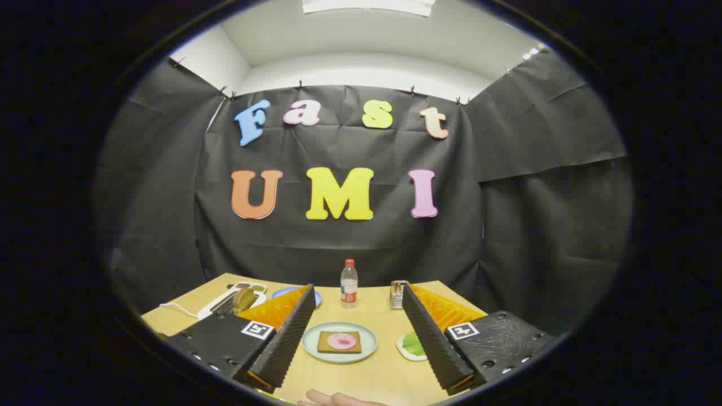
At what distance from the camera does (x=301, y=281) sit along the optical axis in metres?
0.88

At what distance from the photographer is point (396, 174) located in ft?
3.25

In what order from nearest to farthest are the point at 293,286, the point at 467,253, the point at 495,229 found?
the point at 293,286
the point at 495,229
the point at 467,253

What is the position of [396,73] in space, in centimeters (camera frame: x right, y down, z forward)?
(23.6, -118.4, 100.2)

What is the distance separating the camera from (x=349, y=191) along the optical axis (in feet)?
3.16

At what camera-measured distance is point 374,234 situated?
962 mm

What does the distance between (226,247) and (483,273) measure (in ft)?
5.10

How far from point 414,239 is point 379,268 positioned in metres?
0.27

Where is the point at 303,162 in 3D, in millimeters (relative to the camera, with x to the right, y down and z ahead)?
(-347, -279, 933)

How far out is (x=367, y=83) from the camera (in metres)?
0.98

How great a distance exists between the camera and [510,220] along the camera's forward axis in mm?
755

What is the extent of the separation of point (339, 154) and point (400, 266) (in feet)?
2.60

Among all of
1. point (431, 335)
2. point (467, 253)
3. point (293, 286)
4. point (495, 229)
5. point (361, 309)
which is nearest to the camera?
point (431, 335)

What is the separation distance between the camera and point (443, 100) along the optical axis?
1.03m

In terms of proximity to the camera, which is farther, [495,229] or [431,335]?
[495,229]

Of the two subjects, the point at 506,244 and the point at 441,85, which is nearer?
the point at 506,244

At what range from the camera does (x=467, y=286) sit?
936 mm

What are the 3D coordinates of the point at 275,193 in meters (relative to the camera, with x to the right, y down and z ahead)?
(-0.492, -0.082, 0.899)

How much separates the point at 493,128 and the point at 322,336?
142.5 cm

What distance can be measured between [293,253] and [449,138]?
1228 mm

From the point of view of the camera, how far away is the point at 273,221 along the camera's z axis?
882 mm

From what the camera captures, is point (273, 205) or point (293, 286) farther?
point (273, 205)

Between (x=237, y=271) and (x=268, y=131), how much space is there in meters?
0.99
